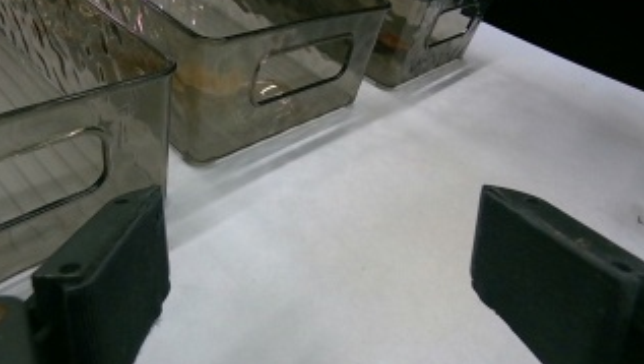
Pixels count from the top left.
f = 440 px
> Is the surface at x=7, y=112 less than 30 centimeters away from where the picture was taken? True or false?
true
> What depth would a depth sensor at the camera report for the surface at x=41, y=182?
about 20.1 centimeters
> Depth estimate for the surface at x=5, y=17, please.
about 27.2 centimeters
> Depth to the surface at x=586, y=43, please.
about 60.0 centimeters
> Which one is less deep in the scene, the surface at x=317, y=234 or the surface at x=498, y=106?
the surface at x=317, y=234
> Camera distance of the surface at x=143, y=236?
about 8.2 centimeters
